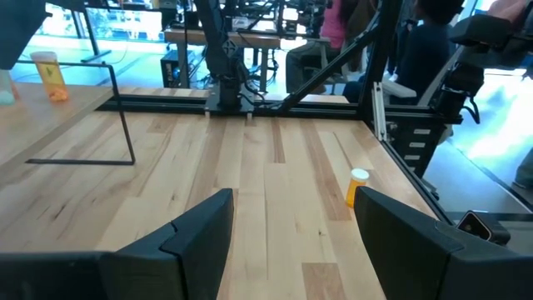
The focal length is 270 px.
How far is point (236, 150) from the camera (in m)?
0.567
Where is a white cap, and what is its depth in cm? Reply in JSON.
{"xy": [360, 174], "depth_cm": 41.5}
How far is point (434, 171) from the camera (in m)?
2.234
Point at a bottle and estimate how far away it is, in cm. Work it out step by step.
Location: (45, 57)
Edge pixels: (42, 52), (58, 100)
Apparent span = √((58 - 42)² + (100 - 52)²) = 51 px
Real span ≈ 6.1 cm
Depth = focal length · real span / apparent span = 270 · 6.1 / 51 = 32.3 cm
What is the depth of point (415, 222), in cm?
7.3
